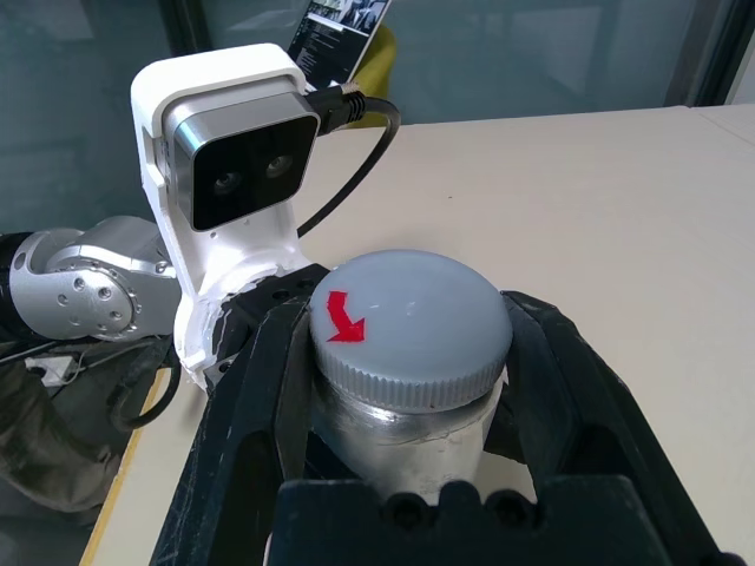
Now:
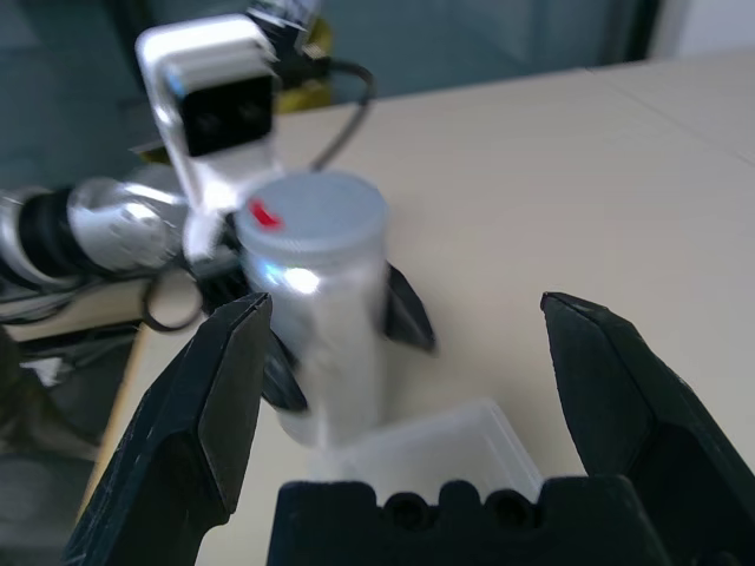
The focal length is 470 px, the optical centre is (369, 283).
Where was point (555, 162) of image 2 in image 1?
[623, 225]
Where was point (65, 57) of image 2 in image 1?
[111, 58]
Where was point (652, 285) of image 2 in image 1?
out of view
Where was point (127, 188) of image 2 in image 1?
[85, 250]
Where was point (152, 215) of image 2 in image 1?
[112, 285]
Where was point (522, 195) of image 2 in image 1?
[582, 265]
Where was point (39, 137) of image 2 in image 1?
[78, 135]
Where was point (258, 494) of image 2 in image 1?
out of view
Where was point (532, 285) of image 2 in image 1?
hidden
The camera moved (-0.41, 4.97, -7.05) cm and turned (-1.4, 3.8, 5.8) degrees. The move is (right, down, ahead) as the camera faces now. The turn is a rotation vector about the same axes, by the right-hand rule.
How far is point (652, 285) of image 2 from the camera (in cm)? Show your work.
Match in image 1: out of view, so can't triangulate
Estimated depth: about 35.8 cm
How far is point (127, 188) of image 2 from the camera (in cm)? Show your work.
Match in image 1: (85, 250)
Lens distortion: small
Without the rotation = (85, 250) rotated by (1.4, -3.8, -5.8) degrees = (38, 269)
Disparity in x = 38 - 127 = -89 px
Pixels from centre = 38 - 369 = -331 px
Depth = (focal length * move right - pixels from centre * move ahead) / disparity = (470 * (-0.41) - (-331) * (-7.05)) / (-89) = (-192.7 - 2333.55) / (-89) = -2526.25 / (-89) = 28.4 cm
